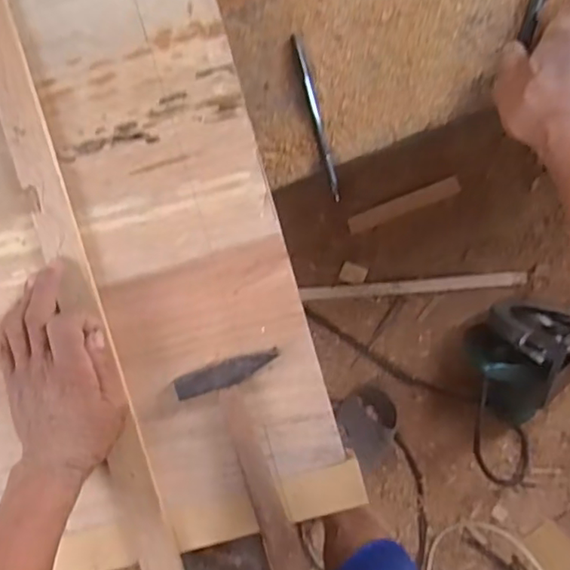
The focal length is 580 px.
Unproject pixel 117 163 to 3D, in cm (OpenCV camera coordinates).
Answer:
(-14.1, -10.2, 47.6)

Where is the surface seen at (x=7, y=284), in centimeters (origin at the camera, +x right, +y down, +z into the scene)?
(-23.6, 0.0, 47.5)

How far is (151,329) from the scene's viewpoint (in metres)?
0.484

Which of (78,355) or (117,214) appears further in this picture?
(117,214)

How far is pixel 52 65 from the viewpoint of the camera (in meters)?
0.466

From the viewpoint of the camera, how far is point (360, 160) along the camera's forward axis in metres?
1.082

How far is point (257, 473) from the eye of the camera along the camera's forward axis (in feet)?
1.565

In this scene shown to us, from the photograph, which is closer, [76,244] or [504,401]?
[76,244]

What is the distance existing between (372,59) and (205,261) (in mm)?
234

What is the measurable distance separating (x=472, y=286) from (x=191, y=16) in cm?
82.8

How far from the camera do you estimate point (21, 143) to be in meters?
0.460

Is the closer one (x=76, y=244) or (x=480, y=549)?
(x=76, y=244)

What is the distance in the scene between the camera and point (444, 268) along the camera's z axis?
1.141m

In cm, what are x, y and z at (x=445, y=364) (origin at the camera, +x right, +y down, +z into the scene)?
(30.8, 15.4, 116.1)

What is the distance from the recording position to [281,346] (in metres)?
0.485

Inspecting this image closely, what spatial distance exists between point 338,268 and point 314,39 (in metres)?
0.647

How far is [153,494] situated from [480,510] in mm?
897

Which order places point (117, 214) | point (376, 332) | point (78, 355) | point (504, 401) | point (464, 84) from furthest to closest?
1. point (376, 332)
2. point (504, 401)
3. point (464, 84)
4. point (117, 214)
5. point (78, 355)

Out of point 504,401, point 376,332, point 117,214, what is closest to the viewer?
point 117,214

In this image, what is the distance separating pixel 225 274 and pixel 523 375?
2.396 feet

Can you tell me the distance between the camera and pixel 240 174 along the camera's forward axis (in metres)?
0.476

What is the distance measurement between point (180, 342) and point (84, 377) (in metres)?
0.085

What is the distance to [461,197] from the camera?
111.7cm
